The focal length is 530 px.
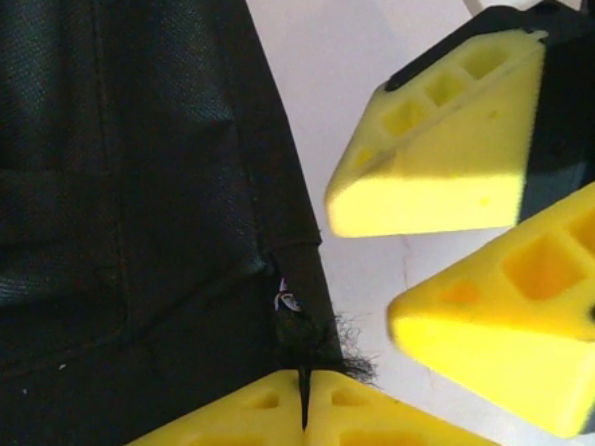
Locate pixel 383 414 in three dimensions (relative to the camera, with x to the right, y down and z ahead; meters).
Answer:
(0.012, 0.027, 0.076)

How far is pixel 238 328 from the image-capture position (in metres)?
0.162

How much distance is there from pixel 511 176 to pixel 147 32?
11.5cm

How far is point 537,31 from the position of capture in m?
0.124

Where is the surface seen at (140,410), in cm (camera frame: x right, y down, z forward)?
(-4.4, 5.3, 15.0)

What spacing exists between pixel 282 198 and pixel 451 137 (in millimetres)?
64

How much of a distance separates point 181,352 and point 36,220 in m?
0.056

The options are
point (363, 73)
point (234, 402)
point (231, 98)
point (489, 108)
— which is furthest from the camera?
point (363, 73)

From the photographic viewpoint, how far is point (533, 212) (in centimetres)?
15.6

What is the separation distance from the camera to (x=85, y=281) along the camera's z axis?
152 mm

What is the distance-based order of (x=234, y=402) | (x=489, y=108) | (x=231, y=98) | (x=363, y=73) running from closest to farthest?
(x=234, y=402), (x=489, y=108), (x=231, y=98), (x=363, y=73)

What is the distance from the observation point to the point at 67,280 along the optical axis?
0.485 ft

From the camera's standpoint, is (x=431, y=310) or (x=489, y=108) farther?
(x=489, y=108)

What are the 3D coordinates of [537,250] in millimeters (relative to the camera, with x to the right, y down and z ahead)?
(42, 5, 93)

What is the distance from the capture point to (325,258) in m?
0.267

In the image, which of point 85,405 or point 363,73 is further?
point 363,73

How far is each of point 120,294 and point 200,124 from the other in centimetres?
5.7

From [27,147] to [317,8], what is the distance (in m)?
0.232

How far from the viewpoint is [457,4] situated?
48.0cm

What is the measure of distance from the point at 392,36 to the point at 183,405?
1.023 feet

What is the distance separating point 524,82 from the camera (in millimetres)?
123

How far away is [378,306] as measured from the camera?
0.282 meters
